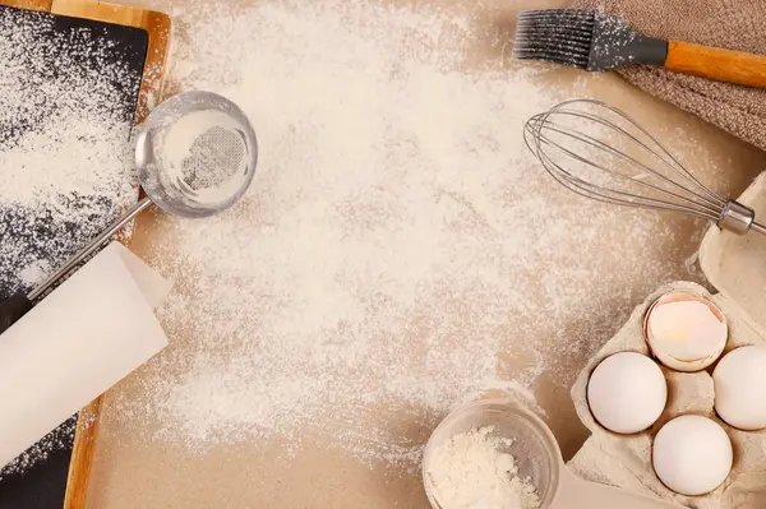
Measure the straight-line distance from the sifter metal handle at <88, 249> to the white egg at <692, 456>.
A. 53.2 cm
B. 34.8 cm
B
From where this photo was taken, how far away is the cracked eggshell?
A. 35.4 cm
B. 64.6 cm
B
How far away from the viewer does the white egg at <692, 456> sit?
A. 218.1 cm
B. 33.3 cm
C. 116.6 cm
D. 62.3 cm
D
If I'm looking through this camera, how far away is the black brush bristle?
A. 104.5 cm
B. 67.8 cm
B
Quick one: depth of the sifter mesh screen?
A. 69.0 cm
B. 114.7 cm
A
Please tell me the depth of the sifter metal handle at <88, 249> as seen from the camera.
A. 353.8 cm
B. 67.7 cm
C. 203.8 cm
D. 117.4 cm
B
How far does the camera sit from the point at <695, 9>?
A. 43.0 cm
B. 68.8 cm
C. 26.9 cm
B
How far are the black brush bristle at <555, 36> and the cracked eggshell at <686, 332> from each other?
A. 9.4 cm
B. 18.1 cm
B
